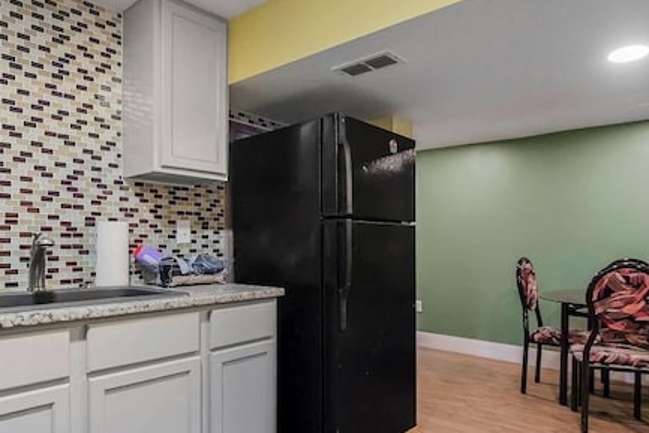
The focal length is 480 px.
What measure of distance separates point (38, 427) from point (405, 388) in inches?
70.0

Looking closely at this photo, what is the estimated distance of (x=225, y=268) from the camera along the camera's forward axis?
8.75ft

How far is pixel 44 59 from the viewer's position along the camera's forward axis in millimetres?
2088

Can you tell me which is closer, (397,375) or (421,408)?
(397,375)

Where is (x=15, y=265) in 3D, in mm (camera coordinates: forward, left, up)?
(1951, 1260, -202)

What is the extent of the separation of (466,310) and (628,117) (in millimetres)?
2132

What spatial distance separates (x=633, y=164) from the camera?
368 centimetres

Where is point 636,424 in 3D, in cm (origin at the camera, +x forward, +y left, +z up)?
(286, -188, -125)

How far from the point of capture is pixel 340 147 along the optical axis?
218cm

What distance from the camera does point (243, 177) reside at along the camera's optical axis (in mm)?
2566

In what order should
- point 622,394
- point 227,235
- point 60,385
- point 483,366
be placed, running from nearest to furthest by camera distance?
point 60,385 → point 227,235 → point 622,394 → point 483,366

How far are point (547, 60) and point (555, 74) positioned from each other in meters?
0.25

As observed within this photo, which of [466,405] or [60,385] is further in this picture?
[466,405]

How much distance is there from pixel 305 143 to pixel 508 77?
46.5 inches

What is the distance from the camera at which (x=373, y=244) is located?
235 centimetres

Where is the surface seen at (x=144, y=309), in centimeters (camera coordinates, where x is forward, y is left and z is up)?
(166, 62, -32)

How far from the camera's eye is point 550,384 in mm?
3648

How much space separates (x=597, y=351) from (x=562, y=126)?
1868 mm

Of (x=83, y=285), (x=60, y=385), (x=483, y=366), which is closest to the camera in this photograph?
(x=60, y=385)

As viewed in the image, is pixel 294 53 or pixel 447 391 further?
pixel 447 391

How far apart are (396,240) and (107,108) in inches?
62.3

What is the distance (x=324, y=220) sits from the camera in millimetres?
2205

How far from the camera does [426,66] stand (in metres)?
2.34
